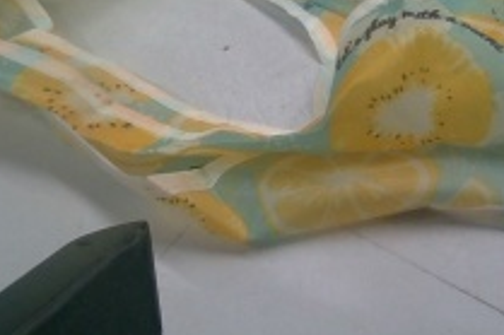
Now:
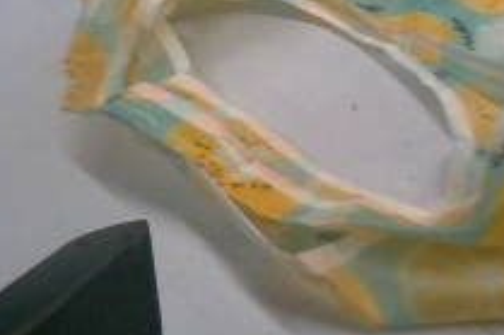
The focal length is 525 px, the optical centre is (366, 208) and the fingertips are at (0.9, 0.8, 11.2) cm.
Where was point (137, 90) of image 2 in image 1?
out of view
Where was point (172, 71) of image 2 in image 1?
[29, 29]
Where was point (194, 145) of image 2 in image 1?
[42, 91]
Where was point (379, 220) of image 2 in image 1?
[233, 138]
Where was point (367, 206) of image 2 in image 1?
[228, 130]
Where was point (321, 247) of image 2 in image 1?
[180, 172]
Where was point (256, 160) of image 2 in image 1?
[116, 102]
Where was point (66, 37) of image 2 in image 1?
out of view
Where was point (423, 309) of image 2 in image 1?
[286, 219]
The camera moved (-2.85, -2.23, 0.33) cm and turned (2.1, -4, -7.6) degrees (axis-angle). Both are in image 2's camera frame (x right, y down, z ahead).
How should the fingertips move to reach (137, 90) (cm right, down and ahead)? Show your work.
Match in image 1: out of view, so can't triangulate
Depth ≈ 17.7 cm
Right of the camera = (x − centre x) × depth / focal length = (137 − 366) × 17.7 / 525 = -7.7 cm
Down from the camera = (y − centre y) × depth / focal length = (90 − 208) × 17.7 / 525 = -4.0 cm
Offset = (right, down, depth) − fingertips = (-7.7, -4.0, 17.7) − (0.9, 0.8, 11.2) = (-8.6, -4.8, 6.5) cm
Between the fingers? no
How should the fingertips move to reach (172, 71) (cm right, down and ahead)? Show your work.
Match in image 1: (29, 29)
Lens distortion: small
Corrected for the turn = (29, 29) rotated by (-2.1, 4, 7.6) degrees = (106, 18)
Shift in x = 106 − 172 = -66 px
Pixels from centre = 106 − 366 = -260 px
Depth = (focal length × move right − pixels from centre × move ahead) / shift = (525 × (-2.85) − (-260) × 0.33) / (-66) = (-1496.25 − (-85.8)) / (-66) = -1410.45 / (-66) = 21.4 cm
Right of the camera = (x − centre x) × depth / focal length = (172 − 366) × 21.4 / 525 = -7.9 cm
Down from the camera = (y − centre y) × depth / focal length = (71 − 208) × 21.4 / 525 = -5.6 cm
Offset = (right, down, depth) − fingertips = (-7.9, -5.6, 21.4) − (0.9, 0.8, 11.2) = (-8.8, -6.4, 10.2) cm
Between the fingers? no
